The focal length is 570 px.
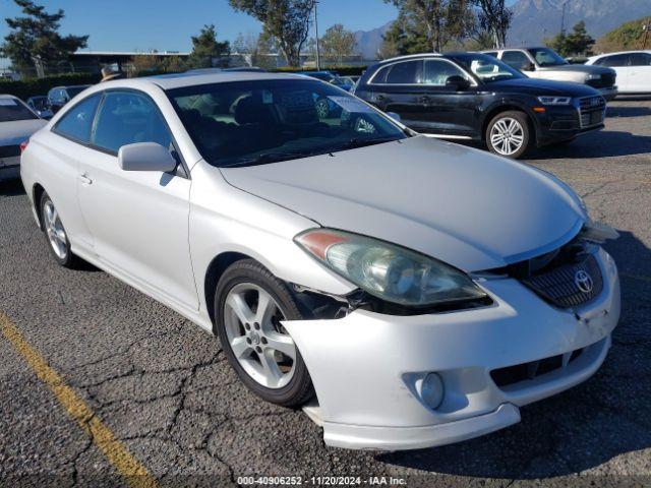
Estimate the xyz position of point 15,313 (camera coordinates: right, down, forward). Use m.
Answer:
(-2.18, 0.49, 4.02)

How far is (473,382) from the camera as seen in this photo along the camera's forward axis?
2057mm

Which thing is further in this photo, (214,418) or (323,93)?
(323,93)

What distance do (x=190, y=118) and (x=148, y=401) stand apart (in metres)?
1.55

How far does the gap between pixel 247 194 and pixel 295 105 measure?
1.26 metres

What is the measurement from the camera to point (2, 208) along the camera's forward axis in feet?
24.3

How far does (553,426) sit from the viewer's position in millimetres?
2426

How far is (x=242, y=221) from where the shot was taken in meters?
2.57

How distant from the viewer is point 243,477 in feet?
7.45

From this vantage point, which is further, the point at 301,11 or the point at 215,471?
the point at 301,11

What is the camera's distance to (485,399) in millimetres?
2064

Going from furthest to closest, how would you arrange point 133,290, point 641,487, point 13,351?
point 133,290, point 13,351, point 641,487

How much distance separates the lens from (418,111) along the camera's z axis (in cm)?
925

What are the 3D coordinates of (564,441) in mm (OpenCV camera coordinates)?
(978, 811, 2336)

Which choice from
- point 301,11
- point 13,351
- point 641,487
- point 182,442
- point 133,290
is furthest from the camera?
point 301,11

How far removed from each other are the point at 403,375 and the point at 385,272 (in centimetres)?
39

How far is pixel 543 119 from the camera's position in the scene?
26.2ft

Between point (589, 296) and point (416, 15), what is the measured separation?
128 ft

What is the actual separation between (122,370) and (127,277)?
0.72 meters

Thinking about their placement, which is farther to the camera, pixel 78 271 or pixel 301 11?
pixel 301 11

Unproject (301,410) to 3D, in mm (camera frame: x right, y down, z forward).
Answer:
(-110, 767, 2629)

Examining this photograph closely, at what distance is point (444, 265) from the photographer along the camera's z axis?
2160 millimetres

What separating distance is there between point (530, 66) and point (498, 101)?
6707 mm
